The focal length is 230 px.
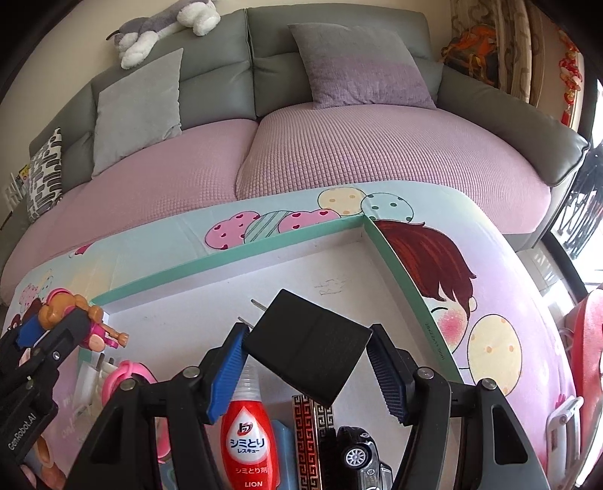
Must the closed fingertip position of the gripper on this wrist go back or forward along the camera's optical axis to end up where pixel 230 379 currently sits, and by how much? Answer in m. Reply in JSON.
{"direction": "back", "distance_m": 0.046}

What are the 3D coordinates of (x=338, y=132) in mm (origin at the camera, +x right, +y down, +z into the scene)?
(62, -256, 388)

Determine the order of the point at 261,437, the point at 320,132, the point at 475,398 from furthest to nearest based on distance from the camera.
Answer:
the point at 320,132 → the point at 261,437 → the point at 475,398

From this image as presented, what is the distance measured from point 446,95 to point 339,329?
98.5 centimetres

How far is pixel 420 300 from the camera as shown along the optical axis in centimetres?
13.6

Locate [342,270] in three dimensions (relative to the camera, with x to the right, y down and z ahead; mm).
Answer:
(30, 3, 188)

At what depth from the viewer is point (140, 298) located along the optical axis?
7.10 inches

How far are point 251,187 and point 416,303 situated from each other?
0.995ft

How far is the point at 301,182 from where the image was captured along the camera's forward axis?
324 mm

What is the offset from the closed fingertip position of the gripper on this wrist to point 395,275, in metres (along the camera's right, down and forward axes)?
(0.064, -0.030, 0.032)

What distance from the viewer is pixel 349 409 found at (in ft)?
0.41

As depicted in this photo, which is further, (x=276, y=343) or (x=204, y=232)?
(x=204, y=232)

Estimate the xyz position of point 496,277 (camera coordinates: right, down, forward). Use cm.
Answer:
(17.7, 1.0, 16.1)

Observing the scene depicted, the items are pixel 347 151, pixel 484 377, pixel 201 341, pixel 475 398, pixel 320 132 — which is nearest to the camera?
pixel 475 398

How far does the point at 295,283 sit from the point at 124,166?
2.210ft

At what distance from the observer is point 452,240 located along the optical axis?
0.19 meters

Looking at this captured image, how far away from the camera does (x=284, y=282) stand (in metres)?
0.19

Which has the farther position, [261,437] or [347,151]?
[347,151]

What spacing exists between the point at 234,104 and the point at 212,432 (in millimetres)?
864

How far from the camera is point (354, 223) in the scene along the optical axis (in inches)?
7.35

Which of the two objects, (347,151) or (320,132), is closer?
(347,151)

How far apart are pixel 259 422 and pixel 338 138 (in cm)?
41.7

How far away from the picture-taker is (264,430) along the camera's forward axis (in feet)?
0.30

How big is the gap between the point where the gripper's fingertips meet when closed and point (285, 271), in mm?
73

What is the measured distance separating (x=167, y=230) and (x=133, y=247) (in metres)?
0.06

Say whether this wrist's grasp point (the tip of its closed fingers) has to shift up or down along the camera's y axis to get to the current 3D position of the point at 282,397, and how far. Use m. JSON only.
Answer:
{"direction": "down", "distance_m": 0.048}

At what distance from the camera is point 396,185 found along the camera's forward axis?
0.878 ft
